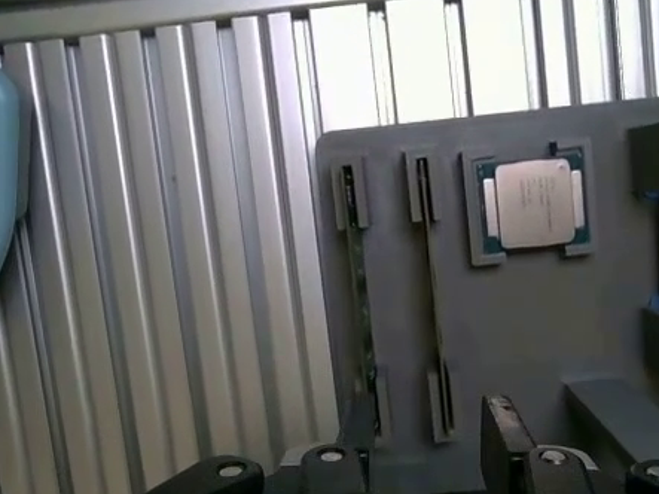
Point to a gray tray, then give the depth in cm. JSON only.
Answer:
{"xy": [530, 342], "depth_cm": 30.0}

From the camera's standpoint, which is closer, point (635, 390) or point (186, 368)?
point (635, 390)

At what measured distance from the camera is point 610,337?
296mm

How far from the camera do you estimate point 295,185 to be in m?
0.313

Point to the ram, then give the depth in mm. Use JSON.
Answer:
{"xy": [365, 325], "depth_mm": 304}

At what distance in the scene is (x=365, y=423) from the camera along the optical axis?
0.130 m

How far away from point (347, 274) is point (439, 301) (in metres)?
0.050

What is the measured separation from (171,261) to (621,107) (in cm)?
25.0

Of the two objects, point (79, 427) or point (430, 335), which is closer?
point (430, 335)

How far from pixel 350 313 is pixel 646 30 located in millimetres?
216

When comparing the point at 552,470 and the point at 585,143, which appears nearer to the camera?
the point at 552,470

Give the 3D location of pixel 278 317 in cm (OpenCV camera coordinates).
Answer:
(-2.7, 3.8, 32.0)

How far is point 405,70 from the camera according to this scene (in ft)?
0.995

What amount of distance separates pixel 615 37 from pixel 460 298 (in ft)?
0.523

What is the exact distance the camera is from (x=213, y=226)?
0.321 m

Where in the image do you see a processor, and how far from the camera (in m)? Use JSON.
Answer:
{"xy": [531, 203], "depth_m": 0.280}

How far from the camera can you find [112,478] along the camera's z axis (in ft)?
1.094

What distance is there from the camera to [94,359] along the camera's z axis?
0.330 m

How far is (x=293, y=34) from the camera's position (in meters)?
0.310

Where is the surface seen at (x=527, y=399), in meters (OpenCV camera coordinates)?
(0.105, 0.081, 0.302)
